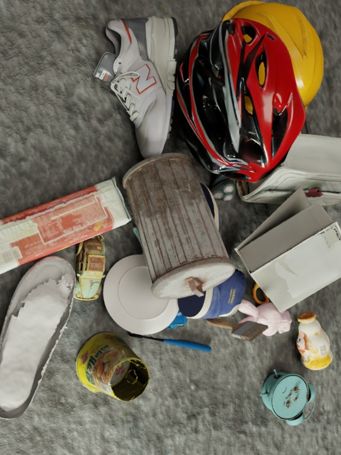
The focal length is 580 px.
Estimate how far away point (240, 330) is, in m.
0.99
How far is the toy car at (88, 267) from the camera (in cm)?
92.9
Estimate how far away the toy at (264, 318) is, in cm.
108.7
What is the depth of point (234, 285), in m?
0.96
